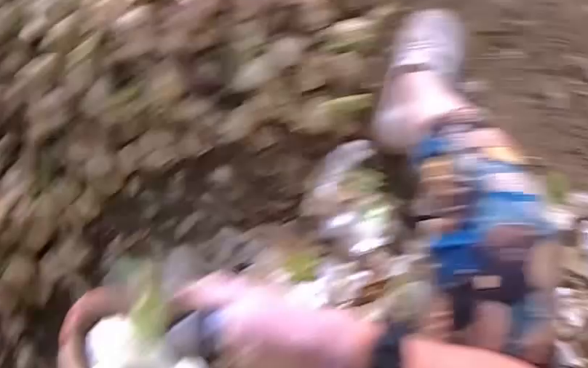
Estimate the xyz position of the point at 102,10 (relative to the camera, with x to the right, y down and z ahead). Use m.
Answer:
(-0.260, -0.230, 0.527)

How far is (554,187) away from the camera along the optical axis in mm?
635

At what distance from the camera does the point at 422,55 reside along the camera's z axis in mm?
601

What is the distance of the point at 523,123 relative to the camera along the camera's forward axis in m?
0.651

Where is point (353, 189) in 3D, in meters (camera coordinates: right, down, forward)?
(0.083, 0.008, 0.617)

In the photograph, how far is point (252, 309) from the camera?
0.247 meters

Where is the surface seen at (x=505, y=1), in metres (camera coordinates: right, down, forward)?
(0.350, -0.319, 0.657)

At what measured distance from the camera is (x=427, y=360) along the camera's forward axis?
0.262 meters

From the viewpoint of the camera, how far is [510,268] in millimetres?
280

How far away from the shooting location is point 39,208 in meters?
0.600

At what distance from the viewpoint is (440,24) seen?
61.8cm

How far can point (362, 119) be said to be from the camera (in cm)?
60.5
